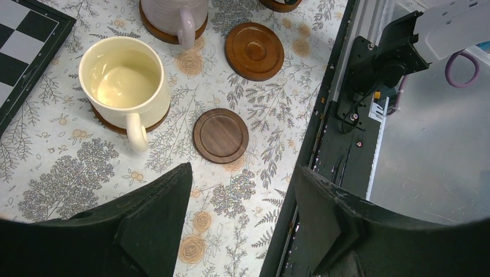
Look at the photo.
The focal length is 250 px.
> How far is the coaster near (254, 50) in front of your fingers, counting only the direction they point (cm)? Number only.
32.9
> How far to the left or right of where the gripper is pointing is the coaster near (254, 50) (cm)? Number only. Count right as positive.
+1.7
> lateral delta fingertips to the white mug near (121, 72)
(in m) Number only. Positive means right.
-0.176
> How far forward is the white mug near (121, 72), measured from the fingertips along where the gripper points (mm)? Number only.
220
